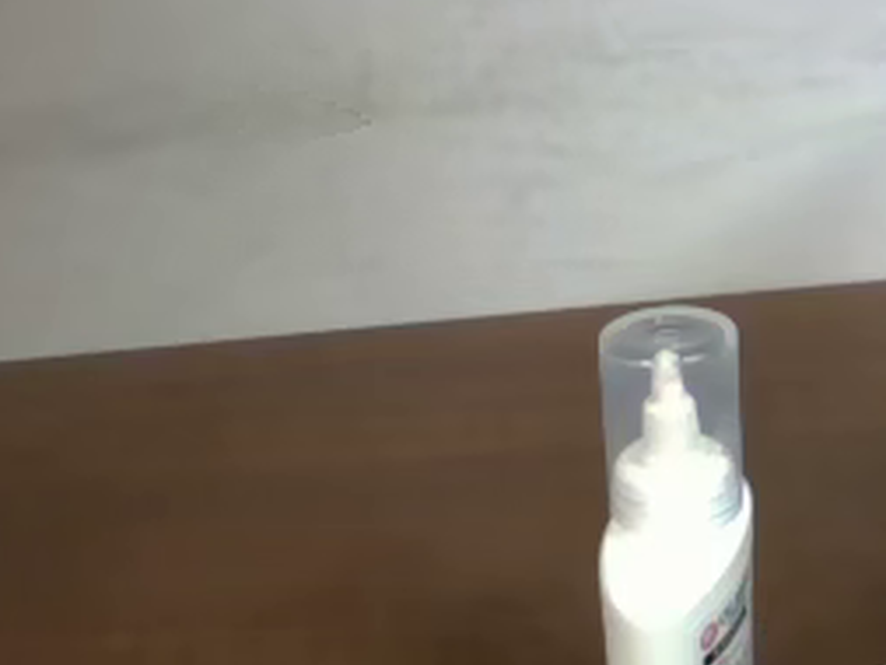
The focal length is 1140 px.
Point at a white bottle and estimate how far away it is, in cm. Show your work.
Location: (677, 540)
Edges: (605, 616), (752, 612)
Apparent size = sqrt((752 - 605)**2 + (616 - 612)**2) = 147 px
True size ~ 3.4 cm
Distance from the camera = focal length * true size / apparent size = 1140 * 3.4 / 147 = 26.4 cm
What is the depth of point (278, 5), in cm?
58.2
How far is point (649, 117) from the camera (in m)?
0.58
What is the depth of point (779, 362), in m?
0.55
